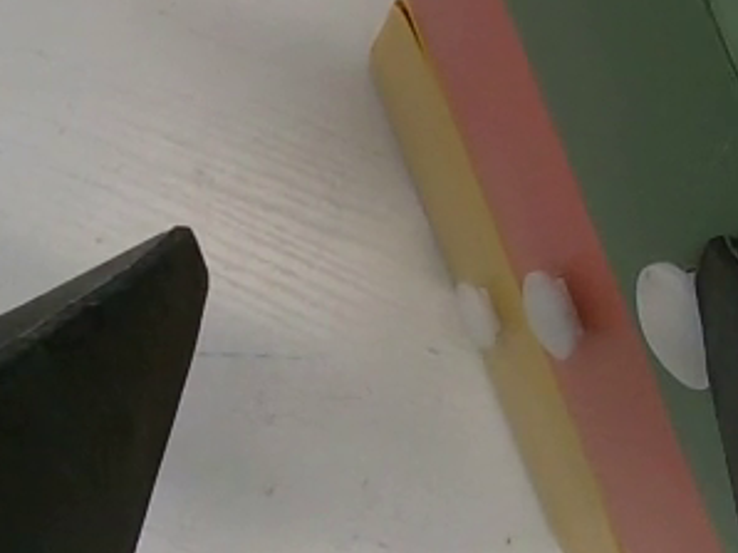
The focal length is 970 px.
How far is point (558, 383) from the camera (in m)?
0.256
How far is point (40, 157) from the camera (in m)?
0.309
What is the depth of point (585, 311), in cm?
21.5
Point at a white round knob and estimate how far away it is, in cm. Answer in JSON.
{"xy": [667, 296], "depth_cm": 16.2}
